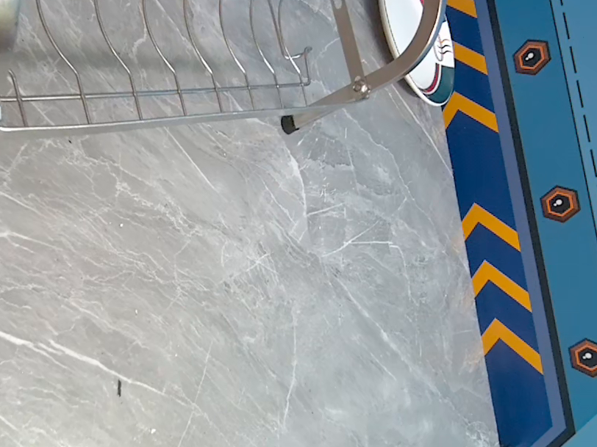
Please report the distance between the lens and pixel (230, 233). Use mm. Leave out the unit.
376
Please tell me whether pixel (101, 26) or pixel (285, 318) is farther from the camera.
pixel (285, 318)
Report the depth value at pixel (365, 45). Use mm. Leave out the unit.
611
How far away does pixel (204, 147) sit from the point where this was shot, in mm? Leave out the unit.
371
